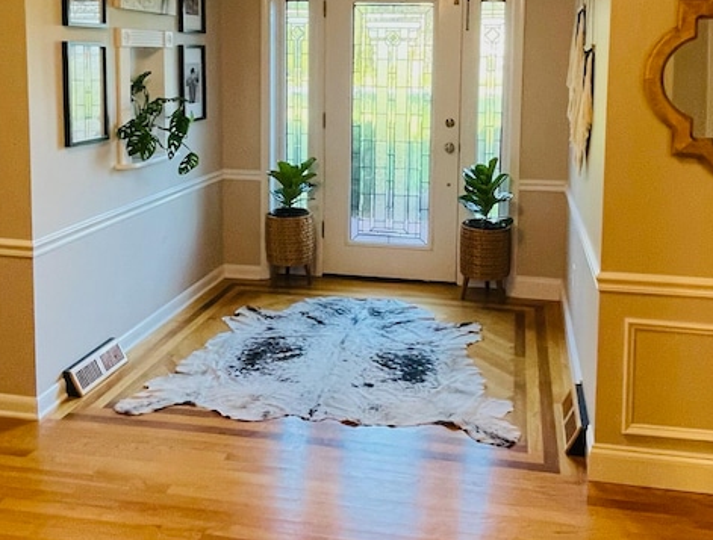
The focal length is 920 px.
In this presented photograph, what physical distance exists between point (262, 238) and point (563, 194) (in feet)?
6.32

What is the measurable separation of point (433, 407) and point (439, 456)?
46 cm

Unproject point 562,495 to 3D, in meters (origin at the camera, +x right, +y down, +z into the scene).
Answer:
(0.70, 0.77, 3.13)

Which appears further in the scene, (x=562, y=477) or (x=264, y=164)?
(x=264, y=164)

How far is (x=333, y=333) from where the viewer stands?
191 inches

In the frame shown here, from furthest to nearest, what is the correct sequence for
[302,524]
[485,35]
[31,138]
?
[485,35], [31,138], [302,524]

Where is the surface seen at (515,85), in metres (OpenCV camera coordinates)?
(0.95, -1.11, 5.45)

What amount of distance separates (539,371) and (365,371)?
84cm

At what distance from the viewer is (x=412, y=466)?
3.35m

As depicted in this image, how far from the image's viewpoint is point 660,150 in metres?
3.00

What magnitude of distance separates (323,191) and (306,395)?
88.2 inches

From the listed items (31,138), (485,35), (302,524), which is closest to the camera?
(302,524)

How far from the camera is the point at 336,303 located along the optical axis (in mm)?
5408

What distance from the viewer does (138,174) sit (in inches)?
180

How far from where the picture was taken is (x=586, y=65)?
3857 mm

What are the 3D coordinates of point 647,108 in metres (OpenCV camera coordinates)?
(0.96, -0.53, 2.98)

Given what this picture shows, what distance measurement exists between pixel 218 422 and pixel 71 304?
2.79 feet

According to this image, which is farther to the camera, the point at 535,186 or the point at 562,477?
the point at 535,186

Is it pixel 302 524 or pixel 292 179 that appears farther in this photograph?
pixel 292 179

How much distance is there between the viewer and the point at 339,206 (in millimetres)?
5964

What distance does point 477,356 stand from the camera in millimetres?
4584

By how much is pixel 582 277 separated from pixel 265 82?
2602mm

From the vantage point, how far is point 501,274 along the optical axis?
548cm
